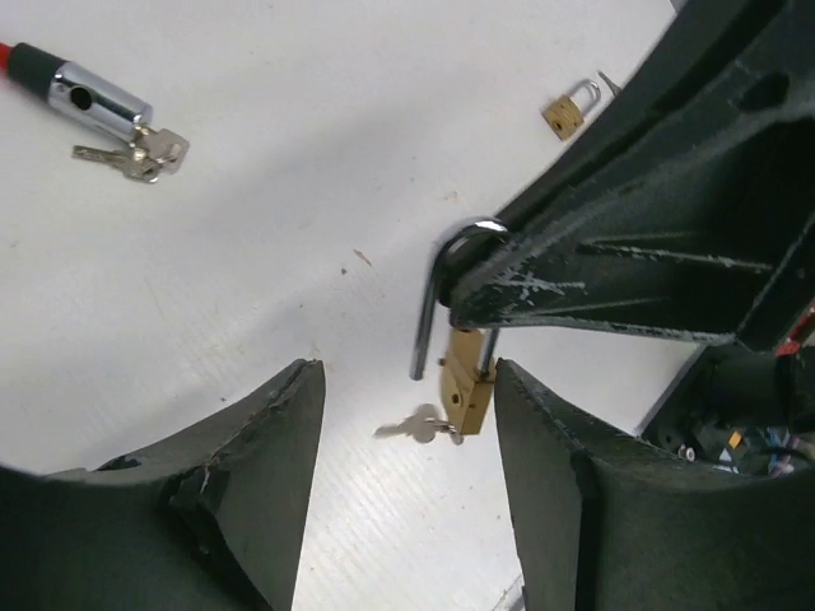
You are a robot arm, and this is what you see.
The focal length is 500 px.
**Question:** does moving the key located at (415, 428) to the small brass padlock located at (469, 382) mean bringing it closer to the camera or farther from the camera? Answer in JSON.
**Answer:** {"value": "closer"}

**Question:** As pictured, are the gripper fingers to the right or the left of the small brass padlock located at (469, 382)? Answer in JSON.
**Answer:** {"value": "left"}

